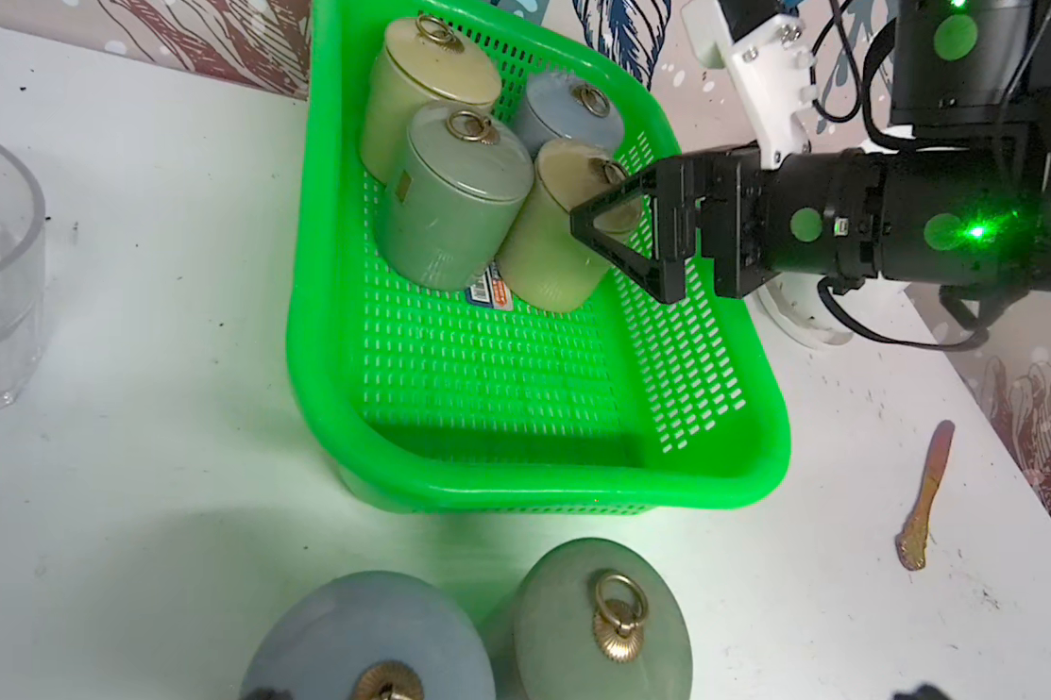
Measure how far the green canister at [590, 653] and the blue-grey glazed cylindrical canister at [376, 657] are from each other.
A. 7.7 cm
B. 3.9 cm
Answer:
A
Measure how far the bright green perforated plastic basket at [609, 408] and the grey canister at [451, 205] are from each other.
A. 25.0 cm
B. 10.7 cm
C. 16.4 cm
Answer:
C
how long the grey canister at [451, 205] in real life
A. 10.8 cm
B. 7.5 cm
Answer:
A
